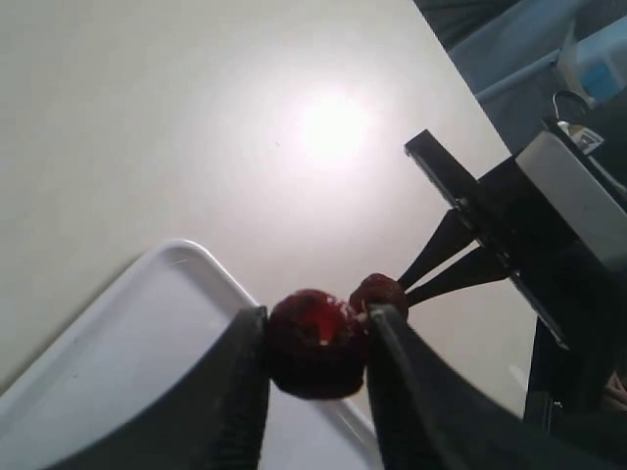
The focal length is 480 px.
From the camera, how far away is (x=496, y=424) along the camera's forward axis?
6.8 cm

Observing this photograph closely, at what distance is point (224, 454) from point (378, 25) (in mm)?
676

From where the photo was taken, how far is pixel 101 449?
63 millimetres

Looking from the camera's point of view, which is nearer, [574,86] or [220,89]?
[220,89]

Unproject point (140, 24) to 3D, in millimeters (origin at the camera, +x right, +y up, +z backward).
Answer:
(-135, 148, -383)

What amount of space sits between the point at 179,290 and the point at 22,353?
0.314ft

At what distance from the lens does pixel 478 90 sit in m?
2.065

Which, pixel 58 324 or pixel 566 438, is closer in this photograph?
pixel 58 324

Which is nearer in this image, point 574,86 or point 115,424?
point 115,424

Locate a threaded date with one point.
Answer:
[380, 292]

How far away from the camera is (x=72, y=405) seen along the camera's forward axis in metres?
0.257

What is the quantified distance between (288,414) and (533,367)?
1.324 ft

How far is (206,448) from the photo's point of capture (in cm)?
6.3

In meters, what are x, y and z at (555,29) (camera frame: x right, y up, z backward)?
(0.926, 0.697, -1.848)

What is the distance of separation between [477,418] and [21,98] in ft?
1.052

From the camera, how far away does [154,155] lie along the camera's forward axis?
0.347 meters

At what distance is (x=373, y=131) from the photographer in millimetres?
561

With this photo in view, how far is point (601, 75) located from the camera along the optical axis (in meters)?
1.576
